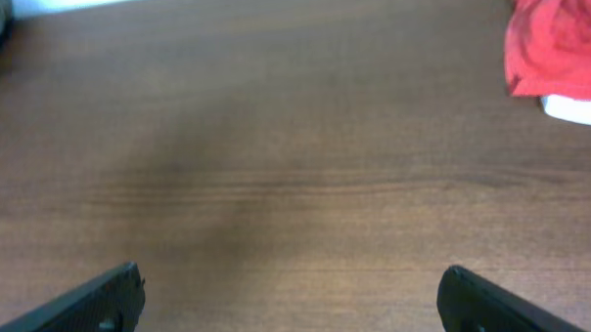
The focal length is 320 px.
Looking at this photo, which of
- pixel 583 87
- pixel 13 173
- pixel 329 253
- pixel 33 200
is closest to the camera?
pixel 329 253

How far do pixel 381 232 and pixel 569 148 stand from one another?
0.640ft

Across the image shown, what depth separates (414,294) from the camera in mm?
256

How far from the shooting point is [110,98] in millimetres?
446

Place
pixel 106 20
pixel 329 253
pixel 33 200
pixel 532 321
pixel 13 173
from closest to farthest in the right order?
pixel 532 321
pixel 329 253
pixel 33 200
pixel 13 173
pixel 106 20

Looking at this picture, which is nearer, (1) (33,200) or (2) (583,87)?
(2) (583,87)

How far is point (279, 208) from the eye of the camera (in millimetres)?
314

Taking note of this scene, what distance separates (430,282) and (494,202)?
9.6cm

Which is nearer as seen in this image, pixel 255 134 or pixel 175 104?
pixel 255 134

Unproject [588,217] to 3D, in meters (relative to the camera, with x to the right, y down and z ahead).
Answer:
(0.243, 0.043, 0.265)

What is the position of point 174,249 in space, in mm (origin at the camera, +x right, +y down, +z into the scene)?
(-119, 82, 310)

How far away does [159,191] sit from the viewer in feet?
1.141

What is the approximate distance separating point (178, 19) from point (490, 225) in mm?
534

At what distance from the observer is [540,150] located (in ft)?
0.986

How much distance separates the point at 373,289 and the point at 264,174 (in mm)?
154

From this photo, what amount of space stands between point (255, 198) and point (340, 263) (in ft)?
0.347

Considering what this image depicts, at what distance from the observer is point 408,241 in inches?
10.96

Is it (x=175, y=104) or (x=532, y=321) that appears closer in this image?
(x=532, y=321)

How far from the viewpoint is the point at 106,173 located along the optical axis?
14.71 inches

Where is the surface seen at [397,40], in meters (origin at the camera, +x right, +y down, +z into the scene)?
(0.132, -0.163, 0.410)

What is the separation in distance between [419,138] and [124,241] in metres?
0.321

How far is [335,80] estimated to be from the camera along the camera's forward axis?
0.390 m

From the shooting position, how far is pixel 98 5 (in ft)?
1.965
